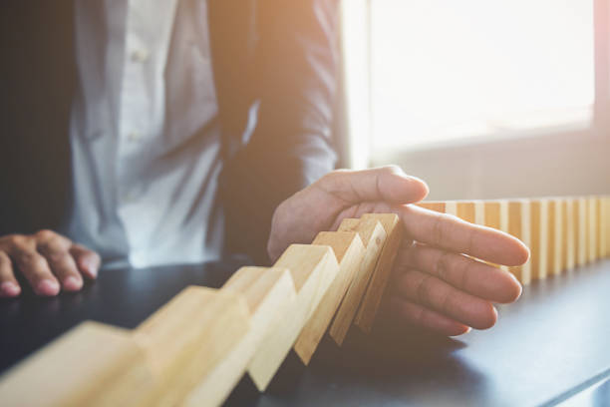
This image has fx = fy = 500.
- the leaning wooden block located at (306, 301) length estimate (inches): 2.8
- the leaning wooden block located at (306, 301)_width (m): 0.027
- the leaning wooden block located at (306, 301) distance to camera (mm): 225
